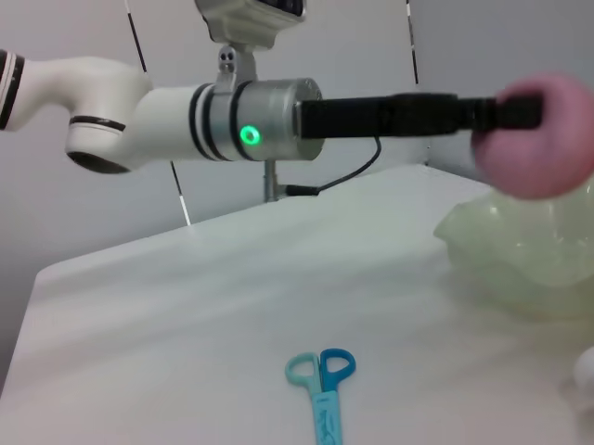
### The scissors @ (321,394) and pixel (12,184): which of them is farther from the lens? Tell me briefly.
Pixel (12,184) is the more distant one.

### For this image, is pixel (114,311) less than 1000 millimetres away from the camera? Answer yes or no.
Yes.

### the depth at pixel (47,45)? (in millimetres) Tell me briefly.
Its depth is about 736 millimetres.

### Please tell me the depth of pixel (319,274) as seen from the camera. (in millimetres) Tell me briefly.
Around 593 millimetres.

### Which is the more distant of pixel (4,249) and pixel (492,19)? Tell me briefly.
Pixel (4,249) is further away.

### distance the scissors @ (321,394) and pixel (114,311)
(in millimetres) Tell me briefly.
It's about 302 millimetres.

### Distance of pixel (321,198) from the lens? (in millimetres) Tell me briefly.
It's roughly 845 millimetres from the lens.

